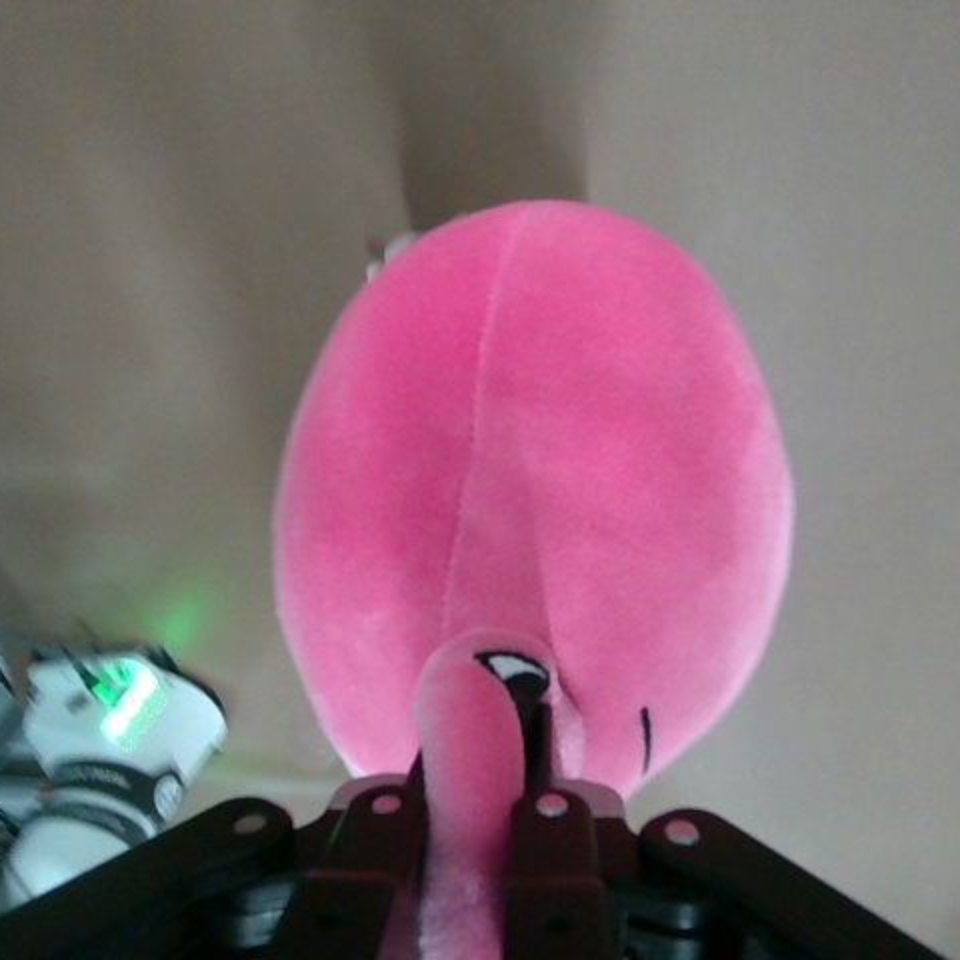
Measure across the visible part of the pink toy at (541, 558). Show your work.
True size ≈ 14.5 cm
Edge pixels: (298, 666), (783, 451)
Apparent size = √((783 - 298)² + (666 - 451)²) = 531 px
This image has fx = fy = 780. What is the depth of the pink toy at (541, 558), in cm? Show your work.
Distance = focal length · true size / apparent size = 780 · 14.5 / 531 = 21.3 cm
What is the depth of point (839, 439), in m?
0.602
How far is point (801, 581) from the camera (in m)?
0.692
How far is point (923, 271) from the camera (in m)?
0.514
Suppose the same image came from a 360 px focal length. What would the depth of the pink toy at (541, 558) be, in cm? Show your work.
Distance = focal length · true size / apparent size = 360 · 14.5 / 531 = 9.8 cm
